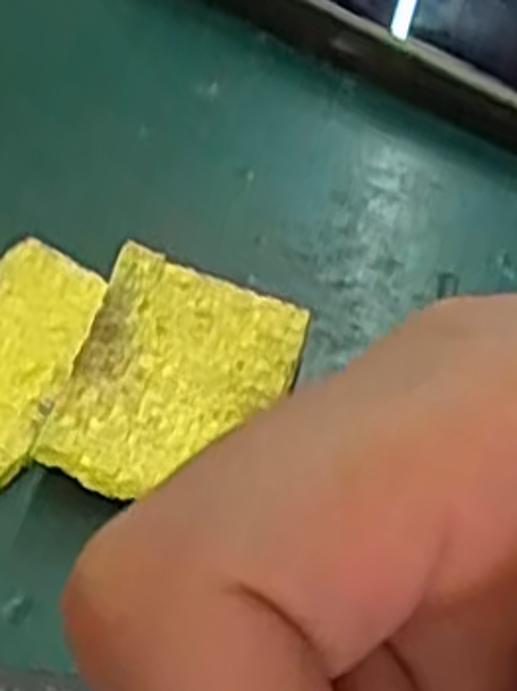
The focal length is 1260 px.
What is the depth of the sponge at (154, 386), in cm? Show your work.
Edges: (220, 278), (121, 501)
True size ≈ 4.4 cm
Size in pixels = √((220 - 121)² + (501 - 278)²) = 244 px
Distance = focal length × true size / size in pixels = 1260 × 4.4 / 244 = 22.7 cm
